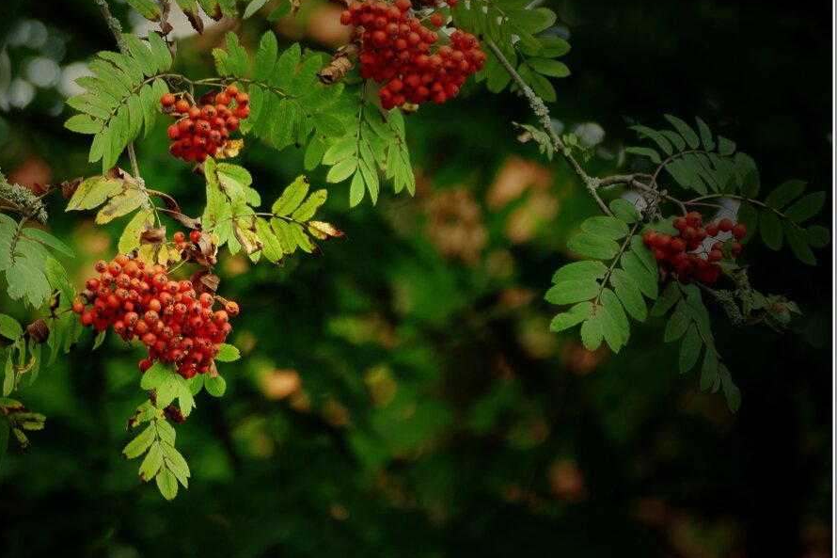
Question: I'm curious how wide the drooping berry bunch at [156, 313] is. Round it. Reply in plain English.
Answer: Somewhere near 9 cm.

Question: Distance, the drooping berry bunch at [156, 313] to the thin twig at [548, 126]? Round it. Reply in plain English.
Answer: 31 cm

